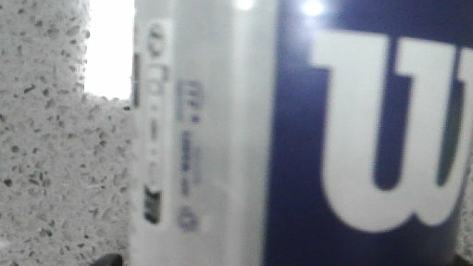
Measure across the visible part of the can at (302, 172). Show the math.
Physical size ≈ 5.9 cm
Edge pixels: (131, 172), (466, 172)
Size in pixels = 466 - 131 = 335 px
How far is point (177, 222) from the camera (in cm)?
7.3
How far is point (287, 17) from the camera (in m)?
0.064
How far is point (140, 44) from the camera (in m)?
0.076
